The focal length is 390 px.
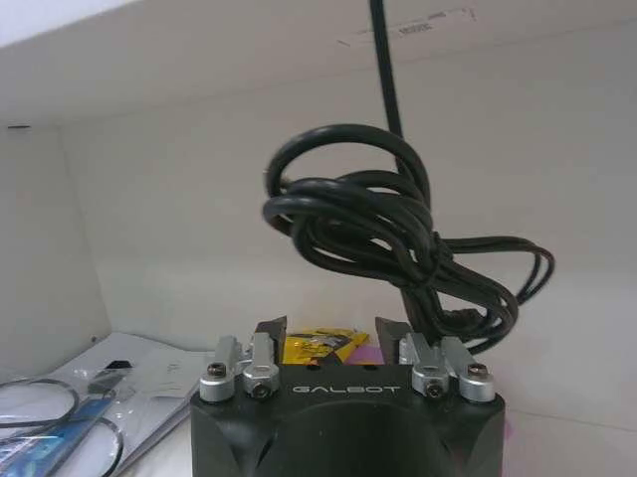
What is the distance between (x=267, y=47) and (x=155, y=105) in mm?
249

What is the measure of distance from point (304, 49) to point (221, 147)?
0.665 ft

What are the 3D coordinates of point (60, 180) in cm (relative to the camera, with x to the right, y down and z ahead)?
(-34.0, -8.2, 51.9)

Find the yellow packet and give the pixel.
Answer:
(317,345)

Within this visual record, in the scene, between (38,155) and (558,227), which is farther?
(38,155)

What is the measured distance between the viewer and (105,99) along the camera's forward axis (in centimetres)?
33.9

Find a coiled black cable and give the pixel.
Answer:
(397, 239)

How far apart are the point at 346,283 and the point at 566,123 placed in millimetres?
235

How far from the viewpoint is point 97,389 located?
1.411 feet

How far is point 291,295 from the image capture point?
436 mm

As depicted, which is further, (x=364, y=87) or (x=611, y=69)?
(x=364, y=87)

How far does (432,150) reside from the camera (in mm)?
333

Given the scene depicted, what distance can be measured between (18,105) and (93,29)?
0.224m

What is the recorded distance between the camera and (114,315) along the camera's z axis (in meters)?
0.579

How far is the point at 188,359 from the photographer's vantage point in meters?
0.485

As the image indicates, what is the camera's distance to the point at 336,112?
0.356 m

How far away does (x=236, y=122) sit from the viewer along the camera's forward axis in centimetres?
40.1

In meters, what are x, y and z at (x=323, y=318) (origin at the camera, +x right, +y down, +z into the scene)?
(0.012, 0.085, 0.427)

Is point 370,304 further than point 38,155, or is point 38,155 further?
point 38,155
